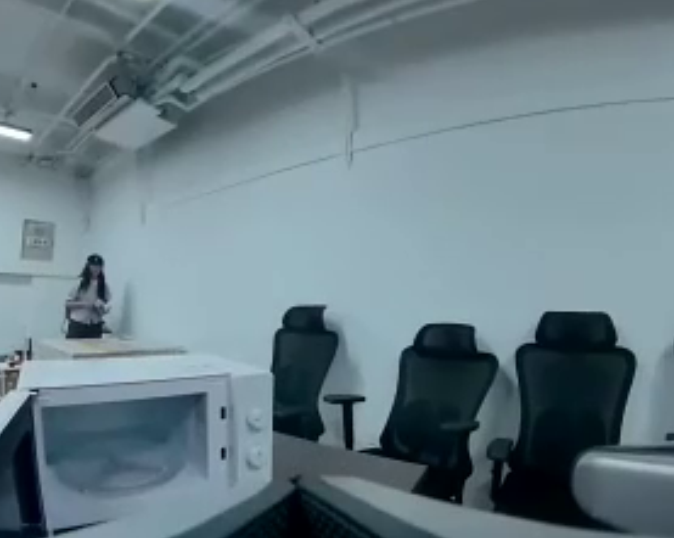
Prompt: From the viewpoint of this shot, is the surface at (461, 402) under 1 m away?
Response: no

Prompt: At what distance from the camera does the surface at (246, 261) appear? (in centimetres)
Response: 274.3 cm

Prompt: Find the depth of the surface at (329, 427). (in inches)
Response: 83.1 in

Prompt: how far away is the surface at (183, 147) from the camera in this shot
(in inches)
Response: 133.5 in

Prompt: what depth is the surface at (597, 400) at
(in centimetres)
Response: 138.1 cm

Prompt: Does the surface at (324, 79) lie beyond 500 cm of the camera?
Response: no

